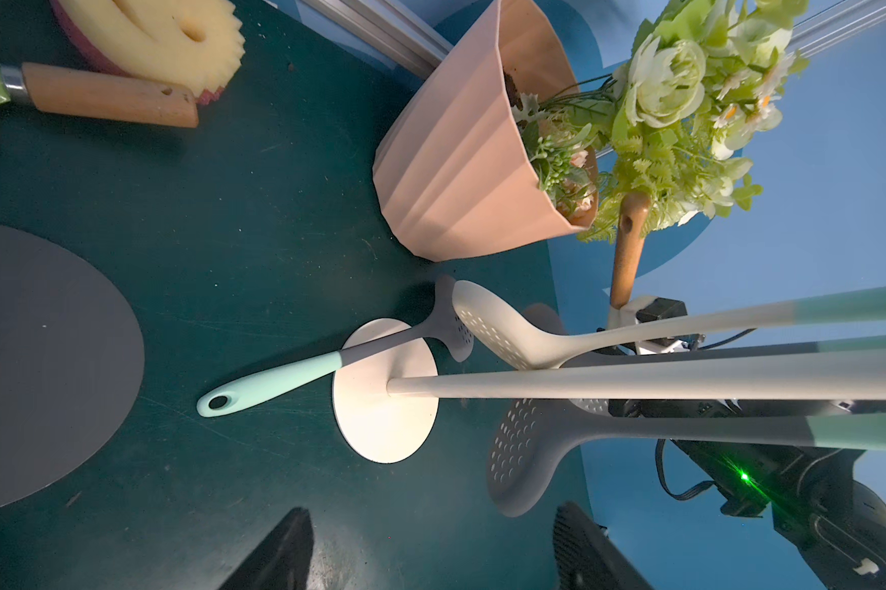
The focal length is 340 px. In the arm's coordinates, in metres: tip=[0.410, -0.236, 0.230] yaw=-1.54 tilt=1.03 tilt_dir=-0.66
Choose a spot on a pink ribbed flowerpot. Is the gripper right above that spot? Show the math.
Pink ribbed flowerpot: at (453, 162)
Spot straight below the gripper: (211, 453)
Gap right in the image ~ 0.110 m
Gap up in the image ~ 0.213 m
Image right, in the arm's axes = (cos(yaw), sin(yaw)) = (cos(-1.54), sin(-1.54)) = (0.031, -1.000)
Image up, in the arm's axes = (-sin(yaw), cos(yaw)) = (1.000, 0.031)
Move = gap right * image right + gap up * image up = 0.110 * (0.031, -1.000) + 0.213 * (1.000, 0.031) = (0.216, -0.103) m
Target = tip + move = (0.410, -0.236) + (0.216, -0.103) = (0.626, -0.339) m
Length of the move = sqrt(0.216**2 + (-0.103)**2) = 0.239 m
Lined up (within 0.02 m)? 0.239 >= 0.02, so no
